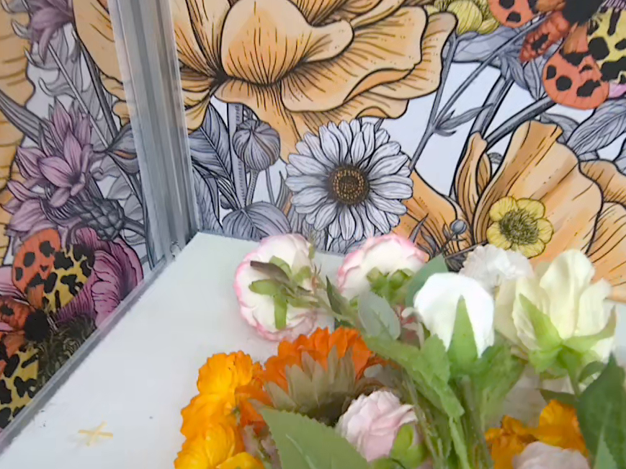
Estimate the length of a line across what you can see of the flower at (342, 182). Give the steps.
Physical span ≈ 12.5 cm
Edge pixels: (292, 196), (410, 165)
Span in pixels = √((410 - 292)² + (196 - 165)²) = 122 px
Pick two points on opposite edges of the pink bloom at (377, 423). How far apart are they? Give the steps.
Physical span ≈ 2.9 cm
Edge pixels: (351, 403), (396, 438)
Span in pixels = √((396 - 351)² + (438 - 403)²) = 57 px
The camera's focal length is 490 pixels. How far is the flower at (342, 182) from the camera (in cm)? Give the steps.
Depth = focal length · physical span / span in pixels = 490 · 12.5 / 122 = 50.2 cm
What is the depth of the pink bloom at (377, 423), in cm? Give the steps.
Depth = focal length · physical span / span in pixels = 490 · 2.9 / 57 = 24.9 cm
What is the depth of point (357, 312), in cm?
34.2
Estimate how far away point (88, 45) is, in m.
0.399
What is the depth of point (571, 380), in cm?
30.4
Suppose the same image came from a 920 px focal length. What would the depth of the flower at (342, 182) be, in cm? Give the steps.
Depth = focal length · physical span / span in pixels = 920 · 12.5 / 122 = 94.3 cm
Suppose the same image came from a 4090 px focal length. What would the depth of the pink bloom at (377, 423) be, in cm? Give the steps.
Depth = focal length · physical span / span in pixels = 4090 · 2.9 / 57 = 208.1 cm
